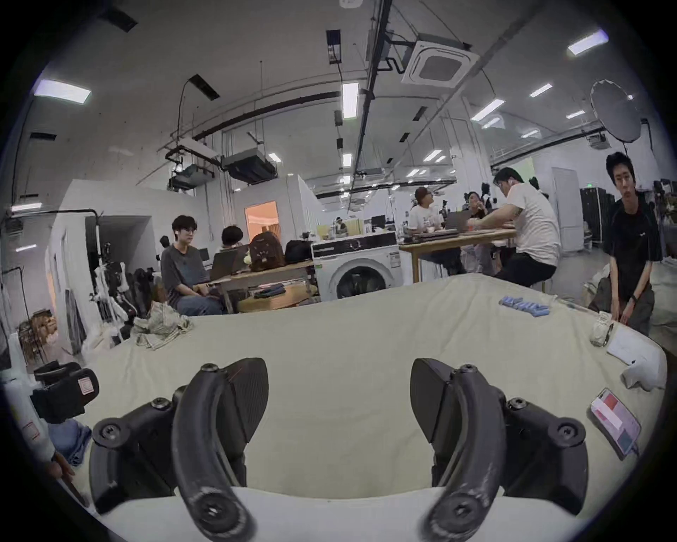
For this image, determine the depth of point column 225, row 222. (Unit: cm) 540.4 centimetres
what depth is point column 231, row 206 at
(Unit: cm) 568.1 centimetres
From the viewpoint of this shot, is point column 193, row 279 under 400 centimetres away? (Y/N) Y
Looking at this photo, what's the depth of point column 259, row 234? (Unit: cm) 133.5 centimetres
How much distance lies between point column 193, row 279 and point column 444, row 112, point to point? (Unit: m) 7.814 metres
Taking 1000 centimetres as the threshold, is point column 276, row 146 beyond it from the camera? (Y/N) N
